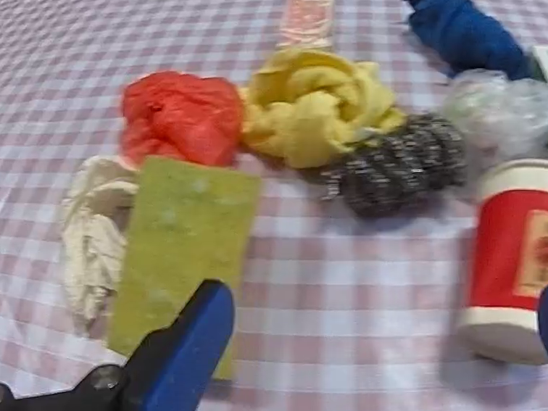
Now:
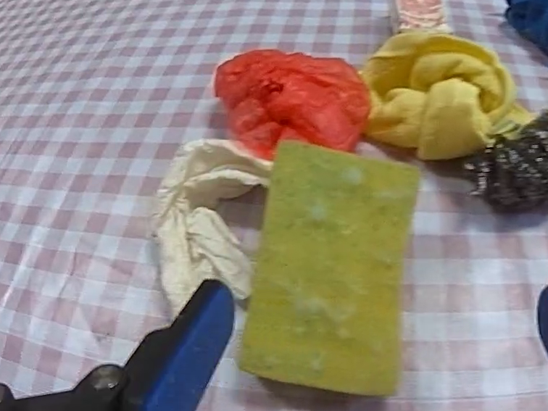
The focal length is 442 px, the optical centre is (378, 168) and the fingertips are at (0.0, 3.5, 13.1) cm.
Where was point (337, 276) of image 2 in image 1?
[181, 271]
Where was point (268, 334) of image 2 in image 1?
[126, 319]
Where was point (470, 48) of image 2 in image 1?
[335, 61]
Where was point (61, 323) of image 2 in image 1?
out of view
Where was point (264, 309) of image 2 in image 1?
[123, 298]
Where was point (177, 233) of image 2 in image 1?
[76, 236]
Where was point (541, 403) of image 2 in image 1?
[379, 400]
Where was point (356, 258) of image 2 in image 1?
[199, 256]
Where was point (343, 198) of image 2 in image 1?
[191, 205]
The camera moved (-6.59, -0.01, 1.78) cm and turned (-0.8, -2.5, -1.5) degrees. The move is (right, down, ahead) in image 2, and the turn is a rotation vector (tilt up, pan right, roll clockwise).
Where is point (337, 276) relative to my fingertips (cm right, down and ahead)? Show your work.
Match in image 1: (181, 271)
Lens distortion: too large to triangulate
Estimated depth: about 17.0 cm
Right of the camera = (x - centre x) * depth / focal length = (337 - 378) * 17.0 / 442 = -1.6 cm
Down from the camera = (y - centre y) * depth / focal length = (276 - 168) * 17.0 / 442 = 4.2 cm
From the fingertips = (right, down, depth) - fingertips = (-1.6, 4.2, 17.0) - (0.0, 3.5, 13.1) = (-1.6, 0.7, 3.9) cm
Between the fingers? no
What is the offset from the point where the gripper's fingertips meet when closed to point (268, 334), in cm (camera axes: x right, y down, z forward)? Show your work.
Match in image 1: (126, 319)
Lens distortion: too large to triangulate
Estimated depth: about 15.7 cm
Right of the camera: about -4.2 cm
Down from the camera: about 6.4 cm
From the fingertips = (right, down, depth) - fingertips = (-4.2, 6.4, 15.7) - (0.0, 3.5, 13.1) = (-4.2, 2.9, 2.6) cm
Between the fingers? no
